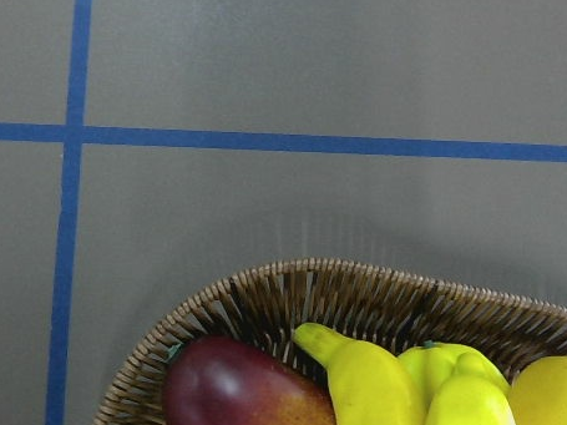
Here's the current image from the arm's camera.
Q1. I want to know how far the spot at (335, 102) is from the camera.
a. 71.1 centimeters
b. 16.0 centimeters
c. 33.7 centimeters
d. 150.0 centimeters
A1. c.

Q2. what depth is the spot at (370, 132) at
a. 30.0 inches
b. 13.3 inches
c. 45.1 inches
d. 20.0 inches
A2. b.

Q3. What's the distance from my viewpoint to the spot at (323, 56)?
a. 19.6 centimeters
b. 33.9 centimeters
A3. b.

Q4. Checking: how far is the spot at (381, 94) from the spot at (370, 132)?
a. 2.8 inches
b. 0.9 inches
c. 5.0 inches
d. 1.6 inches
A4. b.

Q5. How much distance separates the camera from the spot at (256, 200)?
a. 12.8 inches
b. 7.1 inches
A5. a.

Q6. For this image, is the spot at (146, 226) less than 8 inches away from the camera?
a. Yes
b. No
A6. b.

